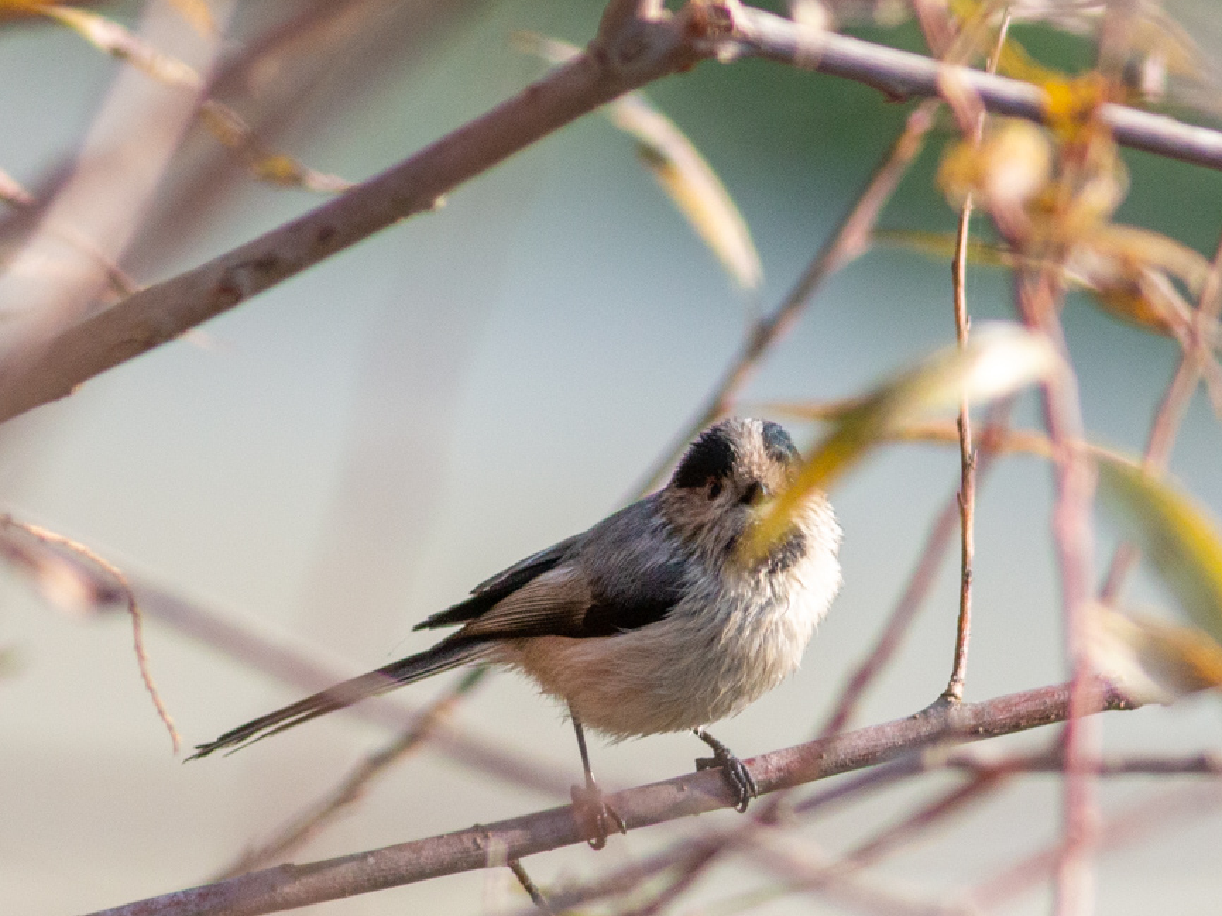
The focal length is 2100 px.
### From the camera, how far is the thin twig seen at (970, 465)? Answer in centimetres. Number only.
35

### The dried leaf seen at (1215, 604) is how far from the camera? Answer in centimetres. Number only.
29

### Depth reading at the surface at (675, 34)? Answer in centimetres. Number only.
31

### depth from camera for the surface at (1162, 510)
Answer in centimetres. Number only.
29

### I'd like the distance from the camera to the surface at (999, 371). Answer in centimetres. Number only.
29

### distance camera the surface at (1221, 589)
Answer in centimetres. Number only.
29

